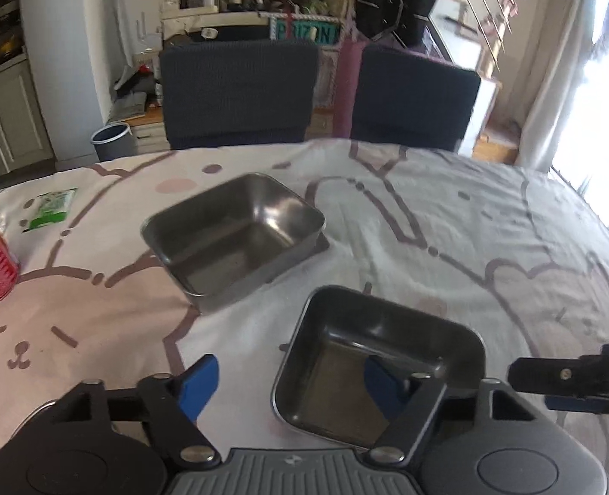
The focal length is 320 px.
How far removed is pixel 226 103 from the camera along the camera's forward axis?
2.414ft

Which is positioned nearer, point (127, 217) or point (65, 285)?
point (65, 285)

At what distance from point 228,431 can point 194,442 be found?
14.6 centimetres

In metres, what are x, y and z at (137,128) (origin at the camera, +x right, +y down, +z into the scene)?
(-0.999, -0.758, 1.679)

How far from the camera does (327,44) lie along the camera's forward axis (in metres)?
1.59

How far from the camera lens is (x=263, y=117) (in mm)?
796

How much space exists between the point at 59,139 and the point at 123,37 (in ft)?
2.68

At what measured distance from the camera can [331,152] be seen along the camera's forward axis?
44.8 centimetres

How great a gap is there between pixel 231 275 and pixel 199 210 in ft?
0.23

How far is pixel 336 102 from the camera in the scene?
173.1 cm

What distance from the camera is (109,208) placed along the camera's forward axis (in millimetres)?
332

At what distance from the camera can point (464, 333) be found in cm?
21.0

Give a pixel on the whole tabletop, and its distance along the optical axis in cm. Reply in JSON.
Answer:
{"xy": [444, 212], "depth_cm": 38.3}

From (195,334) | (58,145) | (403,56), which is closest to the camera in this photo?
(195,334)

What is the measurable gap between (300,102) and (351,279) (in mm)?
657

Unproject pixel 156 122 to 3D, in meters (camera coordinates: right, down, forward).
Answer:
(-0.874, -0.780, 1.690)

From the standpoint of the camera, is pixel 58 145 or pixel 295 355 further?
pixel 58 145

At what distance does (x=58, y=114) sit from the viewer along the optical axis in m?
1.44
